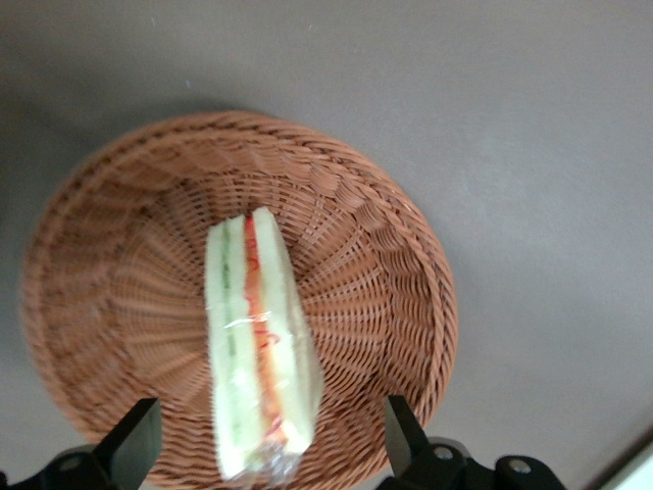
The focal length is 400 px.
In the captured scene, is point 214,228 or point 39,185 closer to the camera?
point 214,228

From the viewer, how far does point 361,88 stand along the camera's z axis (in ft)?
0.877

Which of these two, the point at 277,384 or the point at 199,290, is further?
the point at 199,290

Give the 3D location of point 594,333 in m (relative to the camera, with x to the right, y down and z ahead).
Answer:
(0.214, 0.067, 0.317)

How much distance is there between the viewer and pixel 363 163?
0.226m

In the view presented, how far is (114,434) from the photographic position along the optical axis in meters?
0.110

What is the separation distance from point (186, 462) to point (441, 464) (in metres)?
0.283

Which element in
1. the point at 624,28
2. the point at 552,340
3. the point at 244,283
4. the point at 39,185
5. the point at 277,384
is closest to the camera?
the point at 277,384

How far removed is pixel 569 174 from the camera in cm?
28.2

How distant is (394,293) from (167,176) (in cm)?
17.7

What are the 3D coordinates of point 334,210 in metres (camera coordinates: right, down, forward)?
(0.003, -0.027, 0.277)

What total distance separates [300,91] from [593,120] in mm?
203

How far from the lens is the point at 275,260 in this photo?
0.774 ft

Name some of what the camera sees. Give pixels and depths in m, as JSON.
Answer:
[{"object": "basket", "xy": [388, 265], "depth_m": 0.285}, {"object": "sandwich", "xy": [254, 336], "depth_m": 0.219}]

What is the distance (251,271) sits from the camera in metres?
0.234

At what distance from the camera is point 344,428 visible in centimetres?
31.6

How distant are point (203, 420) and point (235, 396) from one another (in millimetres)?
147

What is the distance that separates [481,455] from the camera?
354 millimetres
